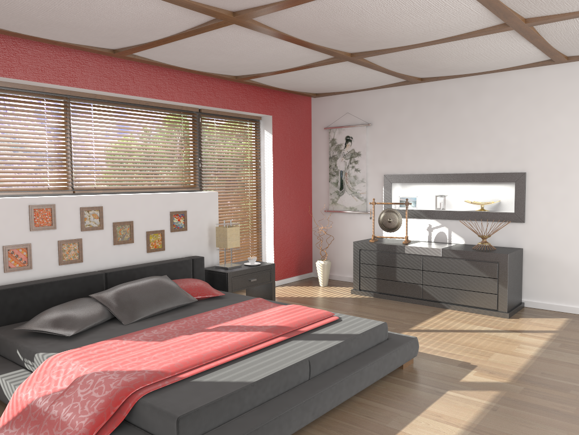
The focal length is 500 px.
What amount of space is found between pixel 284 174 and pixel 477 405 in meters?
3.96

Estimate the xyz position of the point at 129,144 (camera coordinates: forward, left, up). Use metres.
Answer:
(4.87, 1.56, 0.71)

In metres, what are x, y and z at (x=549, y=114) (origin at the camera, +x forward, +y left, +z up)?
(4.90, -2.54, 1.00)

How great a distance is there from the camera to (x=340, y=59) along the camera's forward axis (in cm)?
438

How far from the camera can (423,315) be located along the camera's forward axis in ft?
15.9

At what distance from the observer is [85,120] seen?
4464 millimetres

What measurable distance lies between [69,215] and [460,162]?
3.96m

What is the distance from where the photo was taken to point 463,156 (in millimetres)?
5453

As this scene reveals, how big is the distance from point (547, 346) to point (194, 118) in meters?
3.96

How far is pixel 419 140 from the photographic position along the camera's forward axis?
5.76 meters

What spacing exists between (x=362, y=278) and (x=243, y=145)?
2130 mm

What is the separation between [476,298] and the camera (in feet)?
16.1

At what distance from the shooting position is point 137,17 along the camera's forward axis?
10.4ft

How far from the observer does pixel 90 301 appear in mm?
3640

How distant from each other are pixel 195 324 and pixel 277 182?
3.08 m

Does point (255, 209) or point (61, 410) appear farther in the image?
point (255, 209)

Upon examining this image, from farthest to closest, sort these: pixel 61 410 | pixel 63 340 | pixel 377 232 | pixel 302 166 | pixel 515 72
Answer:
pixel 302 166, pixel 377 232, pixel 515 72, pixel 63 340, pixel 61 410

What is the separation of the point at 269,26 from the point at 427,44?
1296mm

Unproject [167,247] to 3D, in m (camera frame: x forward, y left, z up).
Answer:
(4.85, 1.18, -0.29)

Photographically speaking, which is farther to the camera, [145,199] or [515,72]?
[515,72]

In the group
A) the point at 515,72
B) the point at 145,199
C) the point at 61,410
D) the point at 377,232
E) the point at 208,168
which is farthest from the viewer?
the point at 377,232

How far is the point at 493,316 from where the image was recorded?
4783 millimetres

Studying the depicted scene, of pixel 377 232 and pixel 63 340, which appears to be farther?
pixel 377 232
